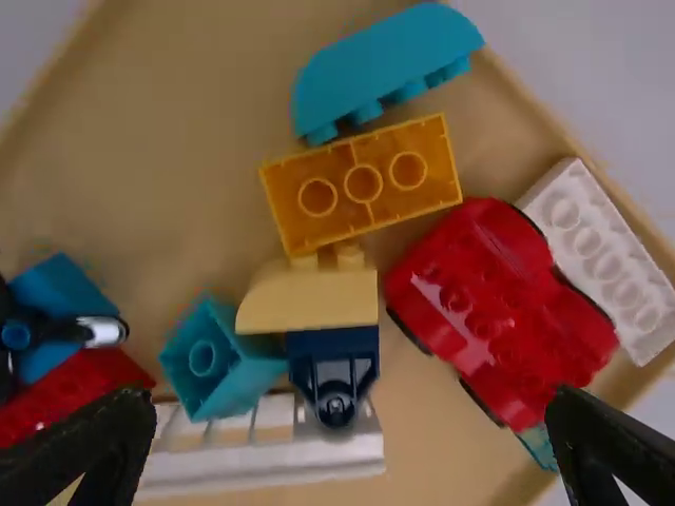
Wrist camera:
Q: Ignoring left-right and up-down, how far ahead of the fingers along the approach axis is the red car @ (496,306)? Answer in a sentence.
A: Projected onto the approach axis, the distance from the fingertips to the red car @ (496,306) comes to 0.063 metres.
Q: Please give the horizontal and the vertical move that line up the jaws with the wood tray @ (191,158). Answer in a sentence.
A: Before approaching the wood tray @ (191,158), the arm must first move 0.060 metres left and 0.038 metres up.
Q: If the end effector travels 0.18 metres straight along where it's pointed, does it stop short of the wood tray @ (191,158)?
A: No.
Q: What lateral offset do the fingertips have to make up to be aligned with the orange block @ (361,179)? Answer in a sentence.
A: The off-center distance of the orange block @ (361,179) from the gripper centerline is 0.005 metres right.
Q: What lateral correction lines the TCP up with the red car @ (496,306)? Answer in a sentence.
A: To line the gripper up with the red car @ (496,306), it needs to move 0.057 metres right.
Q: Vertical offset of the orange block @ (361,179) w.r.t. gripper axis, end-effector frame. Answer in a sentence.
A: On the wrist cam picture, the orange block @ (361,179) is away from where the fingers aim, vertically, by 0.033 metres up.
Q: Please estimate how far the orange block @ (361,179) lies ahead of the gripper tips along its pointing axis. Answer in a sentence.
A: Projected onto the approach axis, the distance from the fingertips to the orange block @ (361,179) comes to 0.072 metres.
